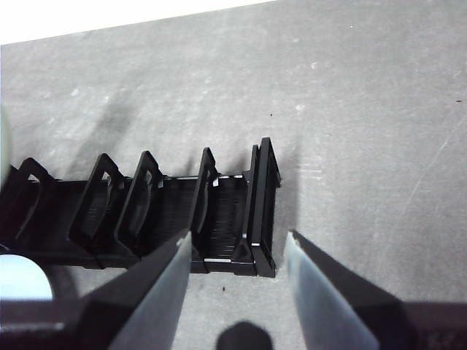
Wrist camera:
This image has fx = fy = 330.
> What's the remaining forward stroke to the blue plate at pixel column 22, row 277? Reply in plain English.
21.2cm from the fingertips.
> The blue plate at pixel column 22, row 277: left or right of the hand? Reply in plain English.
I'd say left.
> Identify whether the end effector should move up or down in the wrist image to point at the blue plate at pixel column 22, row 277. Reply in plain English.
Down, in the image.
